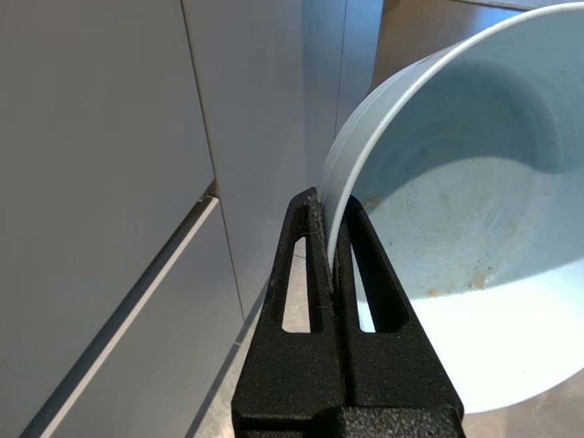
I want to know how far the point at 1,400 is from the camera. around 10.8 in
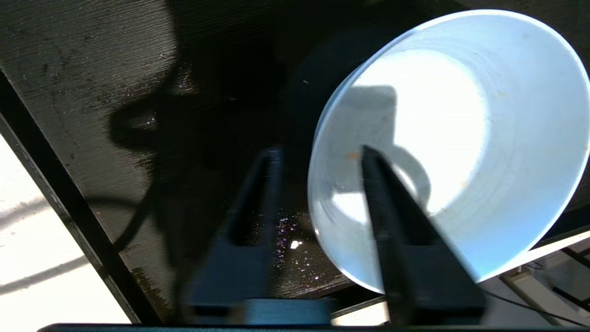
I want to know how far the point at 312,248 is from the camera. around 7.3 in
